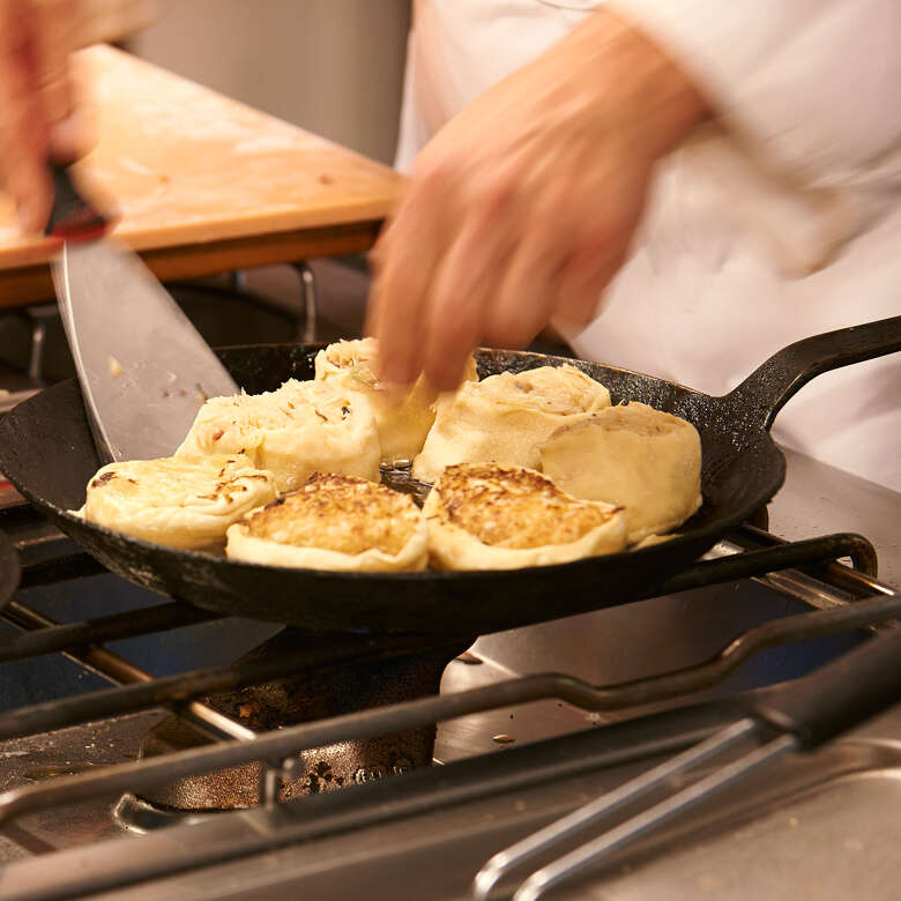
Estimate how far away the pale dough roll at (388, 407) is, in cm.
129.3
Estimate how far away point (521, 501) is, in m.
1.156
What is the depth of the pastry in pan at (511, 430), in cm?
126.5
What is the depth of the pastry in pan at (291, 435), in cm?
124.6
